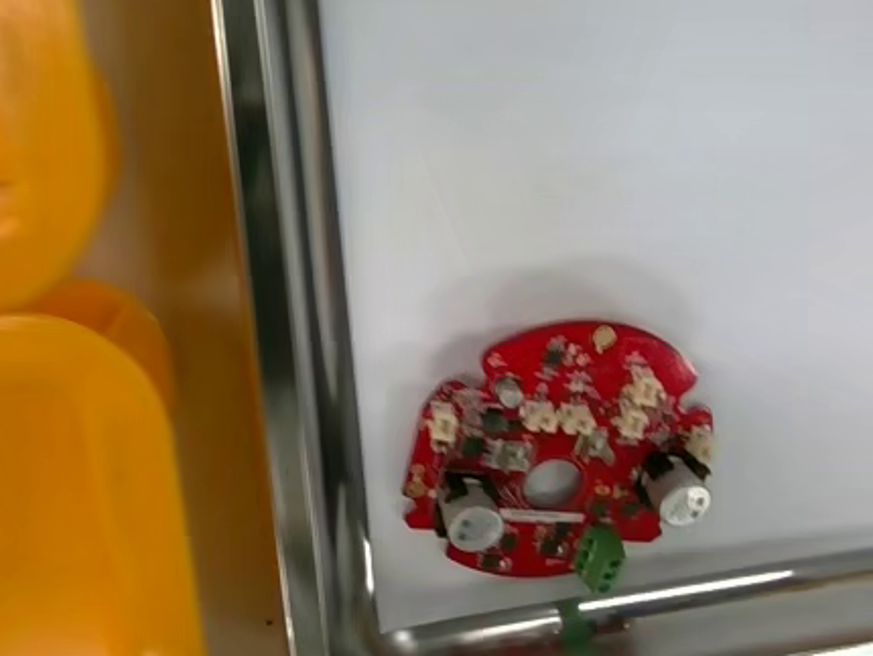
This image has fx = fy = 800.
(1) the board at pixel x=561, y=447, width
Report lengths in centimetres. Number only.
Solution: 9.0
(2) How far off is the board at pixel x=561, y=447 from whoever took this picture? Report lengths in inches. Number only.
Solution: 9.2
